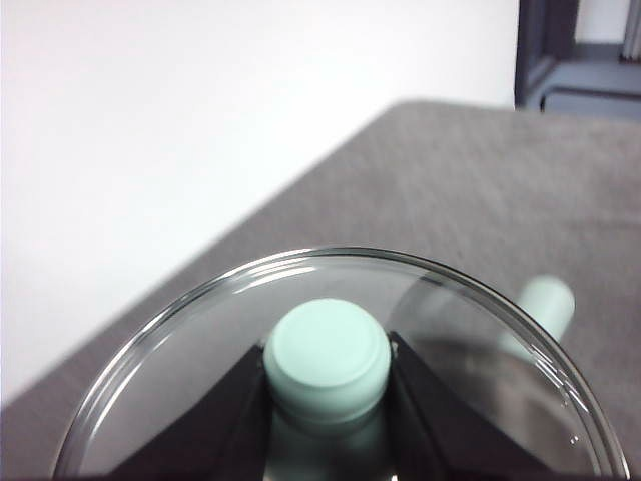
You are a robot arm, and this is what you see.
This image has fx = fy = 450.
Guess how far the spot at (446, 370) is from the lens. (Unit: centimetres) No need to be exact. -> 16 cm
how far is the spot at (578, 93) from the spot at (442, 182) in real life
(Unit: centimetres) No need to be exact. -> 124 cm
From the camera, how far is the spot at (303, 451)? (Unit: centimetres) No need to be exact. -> 11 cm
